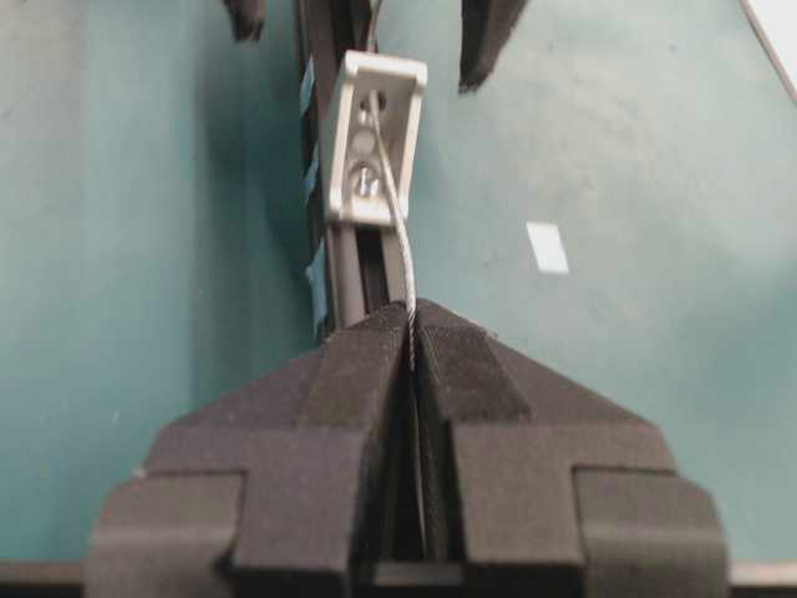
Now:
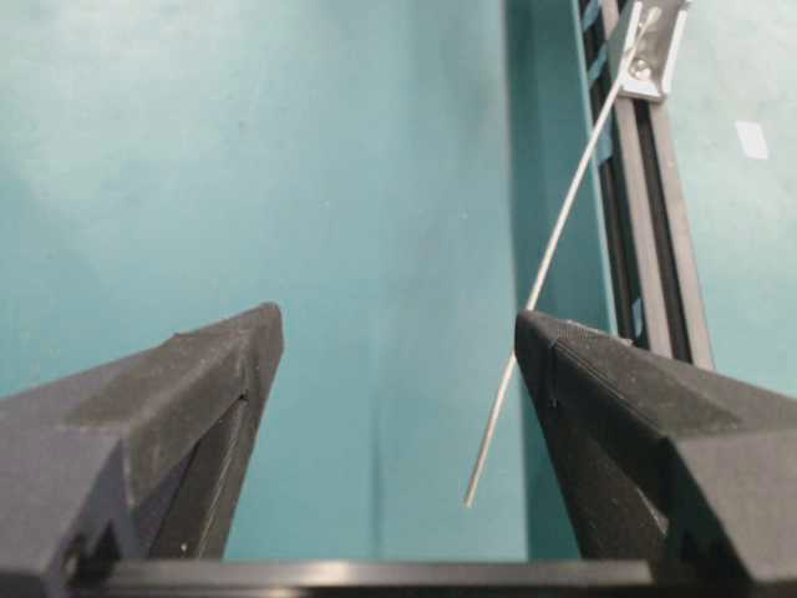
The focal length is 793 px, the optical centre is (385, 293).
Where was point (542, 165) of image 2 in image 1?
[250, 316]
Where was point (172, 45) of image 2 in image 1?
out of view
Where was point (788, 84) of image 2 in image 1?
[592, 164]
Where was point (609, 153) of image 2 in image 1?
[325, 310]
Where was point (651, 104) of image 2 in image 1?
[383, 231]
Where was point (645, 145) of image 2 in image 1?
[375, 296]
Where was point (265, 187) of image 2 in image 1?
out of view
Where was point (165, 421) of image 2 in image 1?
on the gripper
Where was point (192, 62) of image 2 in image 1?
out of view
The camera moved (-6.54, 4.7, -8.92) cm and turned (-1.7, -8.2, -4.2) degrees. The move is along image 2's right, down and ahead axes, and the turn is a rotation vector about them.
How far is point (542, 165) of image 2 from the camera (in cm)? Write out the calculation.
Match in image 1: (250, 316)
Lens distortion: small
Corrected for the turn = (250, 316) rotated by (1.7, 8.2, 4.2) degrees = (364, 287)
Parallax in x = 364 - 542 = -178 px
Pixels from centre = 364 - 385 = -21 px
Depth = (focal length · move right - pixels from centre · move ahead) / parallax = (793 · (-6.54) - (-21) · (-8.92)) / (-178) = (-5186.22 - 187.32) / (-178) = -5373.54 / (-178) = 30.2 cm
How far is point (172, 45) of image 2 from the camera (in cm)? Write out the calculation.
Match in image 1: out of view, so can't triangulate
Depth by eye ≈ 30.2 cm
